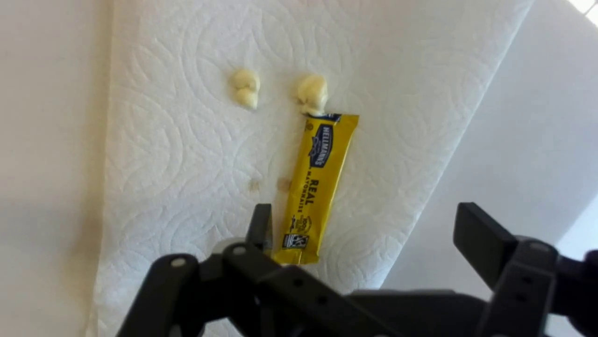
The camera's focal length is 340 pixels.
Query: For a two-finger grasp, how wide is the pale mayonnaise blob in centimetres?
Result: 1.5 centimeters
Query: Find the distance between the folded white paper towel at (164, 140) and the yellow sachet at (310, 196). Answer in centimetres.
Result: 7.7 centimeters
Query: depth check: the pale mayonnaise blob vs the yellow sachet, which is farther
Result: The yellow sachet
